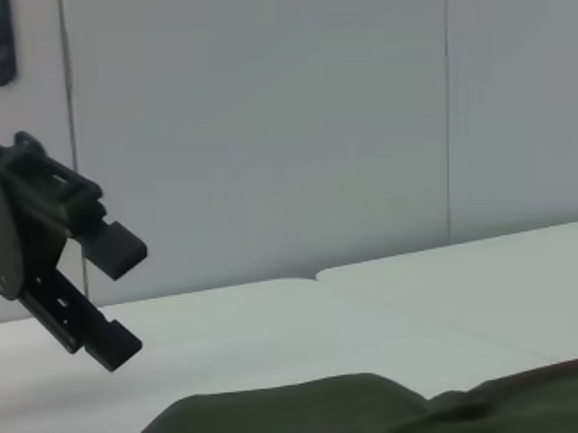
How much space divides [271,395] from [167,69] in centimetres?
37.2

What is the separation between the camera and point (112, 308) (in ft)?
2.966

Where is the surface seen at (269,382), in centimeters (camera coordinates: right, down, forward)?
(-1.3, 10.8, 69.4)

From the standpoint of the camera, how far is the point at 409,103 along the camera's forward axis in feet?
3.439

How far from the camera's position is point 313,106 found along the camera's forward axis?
99.4 cm

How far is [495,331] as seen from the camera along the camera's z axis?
0.779 m

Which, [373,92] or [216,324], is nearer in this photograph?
[216,324]

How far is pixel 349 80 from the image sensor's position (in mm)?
1008

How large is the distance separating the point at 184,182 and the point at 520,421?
441mm

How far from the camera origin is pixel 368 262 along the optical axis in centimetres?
103.2

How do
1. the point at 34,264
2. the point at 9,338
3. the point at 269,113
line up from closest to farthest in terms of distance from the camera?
the point at 34,264 < the point at 9,338 < the point at 269,113

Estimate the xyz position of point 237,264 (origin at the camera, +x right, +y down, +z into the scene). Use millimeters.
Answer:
(-47, 44, 977)

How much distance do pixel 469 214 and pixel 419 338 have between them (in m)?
0.359

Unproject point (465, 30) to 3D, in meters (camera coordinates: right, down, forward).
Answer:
(0.177, -0.186, 1.067)

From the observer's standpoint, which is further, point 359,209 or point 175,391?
point 359,209

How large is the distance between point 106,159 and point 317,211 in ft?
0.706

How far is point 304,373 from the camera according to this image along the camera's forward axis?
0.706 metres

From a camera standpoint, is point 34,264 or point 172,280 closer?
point 34,264

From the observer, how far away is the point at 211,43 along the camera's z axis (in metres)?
0.931

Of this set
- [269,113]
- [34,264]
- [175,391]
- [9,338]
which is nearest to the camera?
[34,264]

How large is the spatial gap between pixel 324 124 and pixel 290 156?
46 millimetres

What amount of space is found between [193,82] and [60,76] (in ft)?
0.380

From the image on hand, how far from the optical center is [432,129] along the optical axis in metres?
1.067
